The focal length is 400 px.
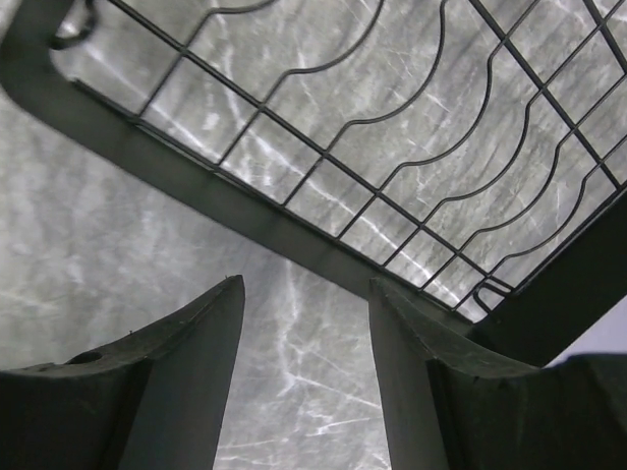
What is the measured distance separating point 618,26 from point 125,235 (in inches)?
11.30

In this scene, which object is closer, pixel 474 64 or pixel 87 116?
pixel 87 116

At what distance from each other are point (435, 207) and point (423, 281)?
0.06 meters

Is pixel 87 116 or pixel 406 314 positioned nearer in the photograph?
pixel 406 314

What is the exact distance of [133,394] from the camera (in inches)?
2.49

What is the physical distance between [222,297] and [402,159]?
0.468ft

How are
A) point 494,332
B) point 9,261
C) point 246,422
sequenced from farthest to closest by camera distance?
1. point 246,422
2. point 494,332
3. point 9,261

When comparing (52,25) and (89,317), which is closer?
(52,25)

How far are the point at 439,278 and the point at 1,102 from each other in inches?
10.05

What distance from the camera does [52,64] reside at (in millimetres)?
160

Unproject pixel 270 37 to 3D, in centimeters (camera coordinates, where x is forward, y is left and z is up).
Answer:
(17.7, 1.9, 8.8)

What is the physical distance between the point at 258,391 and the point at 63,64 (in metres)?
0.23

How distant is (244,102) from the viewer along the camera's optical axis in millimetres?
187

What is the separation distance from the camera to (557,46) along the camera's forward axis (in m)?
0.21

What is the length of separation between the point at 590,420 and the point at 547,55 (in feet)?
0.78

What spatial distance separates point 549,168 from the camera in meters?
0.25

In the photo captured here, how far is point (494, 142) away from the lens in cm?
23.3

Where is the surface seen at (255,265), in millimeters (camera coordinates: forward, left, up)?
(232, 33, -17)

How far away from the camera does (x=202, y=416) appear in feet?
0.32

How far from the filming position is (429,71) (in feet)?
0.66

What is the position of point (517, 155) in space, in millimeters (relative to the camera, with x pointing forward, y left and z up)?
(241, -124, 49)

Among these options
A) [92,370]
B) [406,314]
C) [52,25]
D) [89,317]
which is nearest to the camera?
[92,370]

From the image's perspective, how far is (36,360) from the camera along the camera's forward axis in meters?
0.23
